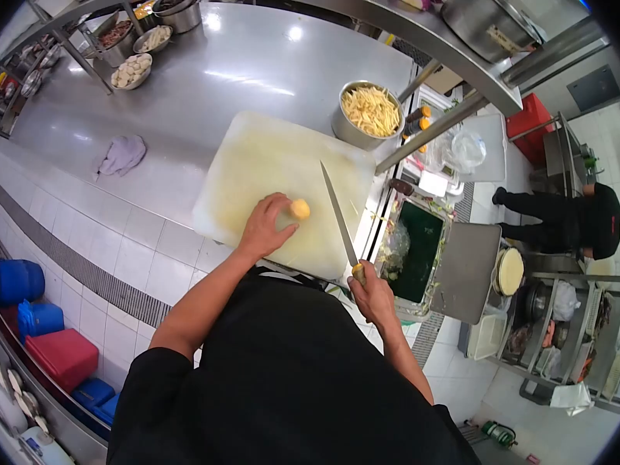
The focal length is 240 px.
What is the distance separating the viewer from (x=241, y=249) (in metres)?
0.479

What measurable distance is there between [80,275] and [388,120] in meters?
2.127

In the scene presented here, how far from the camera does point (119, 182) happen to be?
52.6 centimetres

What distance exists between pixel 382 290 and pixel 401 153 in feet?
0.996

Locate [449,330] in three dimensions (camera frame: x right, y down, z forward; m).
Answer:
(1.143, 0.783, 1.582)

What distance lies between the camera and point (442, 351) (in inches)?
63.50

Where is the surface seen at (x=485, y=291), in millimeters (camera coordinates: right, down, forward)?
(590, 190, 623)

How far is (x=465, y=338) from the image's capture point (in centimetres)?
149.3

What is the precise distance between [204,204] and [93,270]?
151.7cm

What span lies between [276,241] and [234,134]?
0.960 feet

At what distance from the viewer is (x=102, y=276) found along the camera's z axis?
121.5 centimetres

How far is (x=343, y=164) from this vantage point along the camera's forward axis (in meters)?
0.580

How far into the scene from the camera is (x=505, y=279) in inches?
52.07

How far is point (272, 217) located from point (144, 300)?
5.086 ft

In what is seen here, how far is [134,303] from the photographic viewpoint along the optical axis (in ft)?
4.322

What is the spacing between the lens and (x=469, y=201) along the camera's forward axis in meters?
1.751

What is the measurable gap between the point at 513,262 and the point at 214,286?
1957 mm

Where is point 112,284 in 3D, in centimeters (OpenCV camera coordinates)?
(-142.0, 36.5, 125.3)
